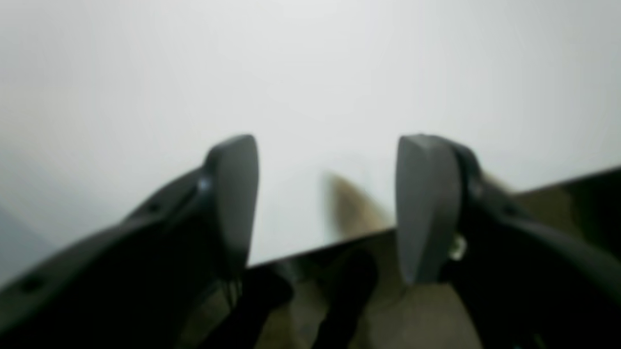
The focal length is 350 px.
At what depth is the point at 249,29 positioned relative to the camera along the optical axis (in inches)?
5.56

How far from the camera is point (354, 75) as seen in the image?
132mm

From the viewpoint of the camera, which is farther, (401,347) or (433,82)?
(401,347)

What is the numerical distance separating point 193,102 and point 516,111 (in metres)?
0.13

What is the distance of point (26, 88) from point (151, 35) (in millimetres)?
101

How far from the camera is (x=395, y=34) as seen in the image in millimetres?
121

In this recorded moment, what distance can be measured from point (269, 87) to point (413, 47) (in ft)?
0.20

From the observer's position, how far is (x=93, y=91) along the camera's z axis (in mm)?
186

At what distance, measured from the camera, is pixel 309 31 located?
0.13 m

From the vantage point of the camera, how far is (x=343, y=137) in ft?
0.46

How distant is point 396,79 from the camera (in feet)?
0.41

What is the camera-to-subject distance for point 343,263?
3.451 feet

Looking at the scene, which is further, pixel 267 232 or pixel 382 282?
pixel 382 282

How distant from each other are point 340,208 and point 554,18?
0.331 feet

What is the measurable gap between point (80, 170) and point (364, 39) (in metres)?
0.18

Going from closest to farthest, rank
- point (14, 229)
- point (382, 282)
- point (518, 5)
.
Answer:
1. point (518, 5)
2. point (14, 229)
3. point (382, 282)

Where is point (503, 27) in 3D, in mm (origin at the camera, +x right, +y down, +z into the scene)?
(62, -47, 108)

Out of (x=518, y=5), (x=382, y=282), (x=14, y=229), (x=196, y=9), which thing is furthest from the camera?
(x=382, y=282)

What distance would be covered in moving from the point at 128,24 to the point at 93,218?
12.1 cm

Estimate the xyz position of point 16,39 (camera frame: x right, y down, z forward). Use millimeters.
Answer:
(-159, -73, 196)

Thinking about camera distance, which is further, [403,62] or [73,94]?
[73,94]

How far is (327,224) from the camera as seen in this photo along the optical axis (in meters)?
0.16

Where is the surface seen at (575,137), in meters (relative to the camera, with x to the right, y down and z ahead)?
(0.088, -0.012, 0.110)
